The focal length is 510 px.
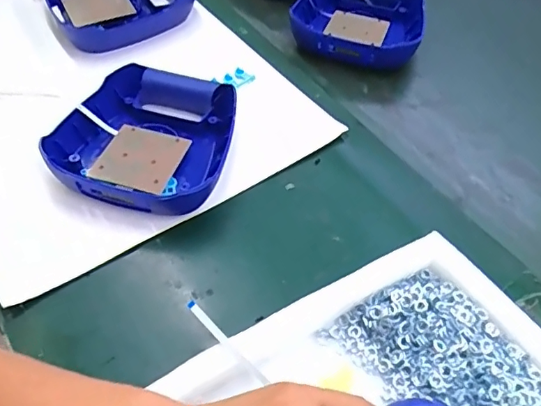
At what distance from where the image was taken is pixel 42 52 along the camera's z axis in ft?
2.764

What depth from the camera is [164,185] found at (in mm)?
481

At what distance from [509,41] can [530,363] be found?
1.664ft

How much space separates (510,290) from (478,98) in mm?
268

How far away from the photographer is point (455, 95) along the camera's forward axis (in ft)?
2.029

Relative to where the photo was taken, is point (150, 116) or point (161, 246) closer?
point (161, 246)

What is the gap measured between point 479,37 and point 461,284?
1.448ft

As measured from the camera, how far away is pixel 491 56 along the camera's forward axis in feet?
2.228

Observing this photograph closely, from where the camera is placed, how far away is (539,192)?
531mm

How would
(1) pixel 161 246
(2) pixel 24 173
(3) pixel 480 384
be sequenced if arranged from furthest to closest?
(2) pixel 24 173
(1) pixel 161 246
(3) pixel 480 384

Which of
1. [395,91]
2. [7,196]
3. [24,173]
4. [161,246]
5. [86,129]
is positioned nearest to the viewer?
[161,246]

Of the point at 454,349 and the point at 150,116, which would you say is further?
the point at 150,116

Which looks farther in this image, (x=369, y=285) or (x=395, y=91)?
(x=395, y=91)

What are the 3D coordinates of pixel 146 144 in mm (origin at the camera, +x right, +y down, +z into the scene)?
(-124, -59, 508)

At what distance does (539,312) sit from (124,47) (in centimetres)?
55.2

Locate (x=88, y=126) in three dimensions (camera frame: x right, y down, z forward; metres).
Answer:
(-0.188, -0.079, 0.524)

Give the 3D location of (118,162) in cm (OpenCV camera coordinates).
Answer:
(-14.6, -3.9, 49.0)

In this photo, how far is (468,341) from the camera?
378 mm

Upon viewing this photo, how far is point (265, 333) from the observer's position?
0.376 metres

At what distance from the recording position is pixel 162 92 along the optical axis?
22.02 inches

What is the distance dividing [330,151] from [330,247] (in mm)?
125

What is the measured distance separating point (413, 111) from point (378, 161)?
4.04 inches

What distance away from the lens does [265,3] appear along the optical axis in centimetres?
83.6
